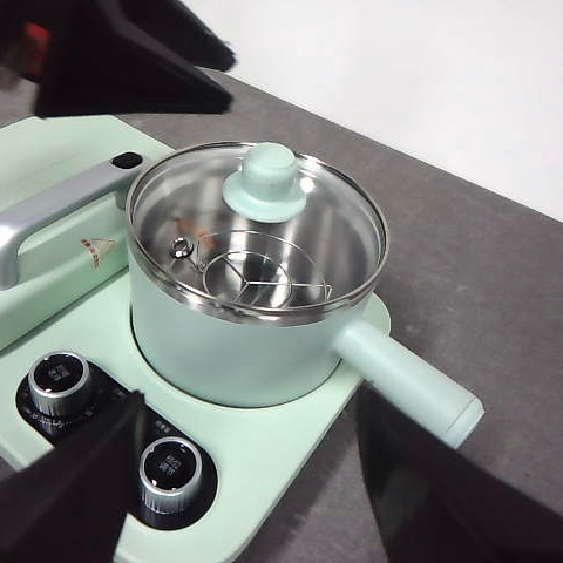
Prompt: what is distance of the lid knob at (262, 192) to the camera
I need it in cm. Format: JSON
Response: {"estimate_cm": 29.1}

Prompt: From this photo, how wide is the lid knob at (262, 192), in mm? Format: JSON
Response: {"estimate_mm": 42}

